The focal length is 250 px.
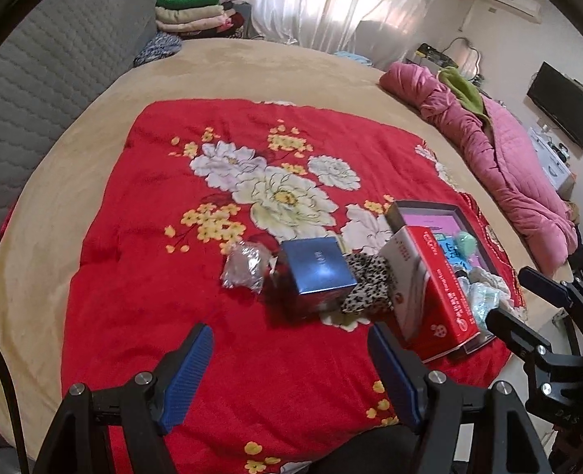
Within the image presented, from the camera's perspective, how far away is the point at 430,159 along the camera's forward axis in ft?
2.263

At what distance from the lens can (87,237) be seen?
0.282 metres

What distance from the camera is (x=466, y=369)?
0.974 feet

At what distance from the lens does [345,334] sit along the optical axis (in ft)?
1.008

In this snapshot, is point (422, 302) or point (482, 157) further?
point (482, 157)

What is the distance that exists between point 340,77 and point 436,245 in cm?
106.3

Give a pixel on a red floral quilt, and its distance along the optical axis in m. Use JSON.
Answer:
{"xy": [221, 342], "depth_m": 0.264}

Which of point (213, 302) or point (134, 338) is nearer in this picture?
point (134, 338)

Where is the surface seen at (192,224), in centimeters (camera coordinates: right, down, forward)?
(-14.4, -1.9, 34.8)

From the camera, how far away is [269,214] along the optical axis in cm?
39.2

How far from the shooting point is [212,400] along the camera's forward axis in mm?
217

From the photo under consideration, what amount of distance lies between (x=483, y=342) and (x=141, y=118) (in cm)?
79.6

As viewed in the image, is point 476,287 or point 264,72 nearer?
point 476,287

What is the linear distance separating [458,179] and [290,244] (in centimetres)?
71.5

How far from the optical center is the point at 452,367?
295mm

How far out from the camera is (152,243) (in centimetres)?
31.0

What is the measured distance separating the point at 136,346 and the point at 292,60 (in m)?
1.338

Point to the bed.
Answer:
(68, 144)

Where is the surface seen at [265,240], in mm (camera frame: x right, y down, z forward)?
(-37, 4, 362)
